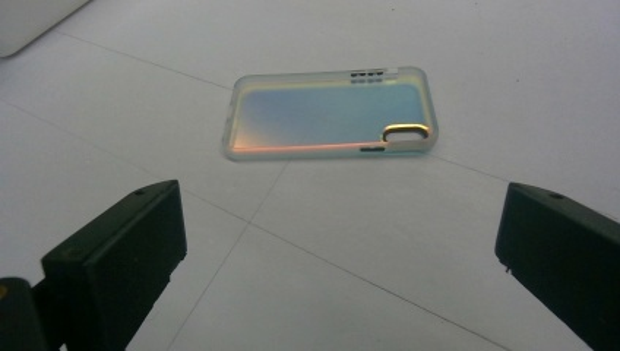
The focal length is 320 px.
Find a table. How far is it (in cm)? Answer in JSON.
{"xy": [512, 88], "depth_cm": 23.3}
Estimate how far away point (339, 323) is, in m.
0.166
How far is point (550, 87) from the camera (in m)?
0.230
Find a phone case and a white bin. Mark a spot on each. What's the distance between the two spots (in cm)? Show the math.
Phone case: pixel (329, 113), depth: about 24.0 cm
White bin: pixel (34, 22), depth: about 32.6 cm
Offset across the image: about 31.8 cm
Depth offset = 32.6 - 24.0 = 8.6 cm
Straight-line distance = sqrt(offset across the image^2 + depth offset^2) = sqrt(31.8^2 + 8.6^2) = 32.9 cm
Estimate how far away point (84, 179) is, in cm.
23.5
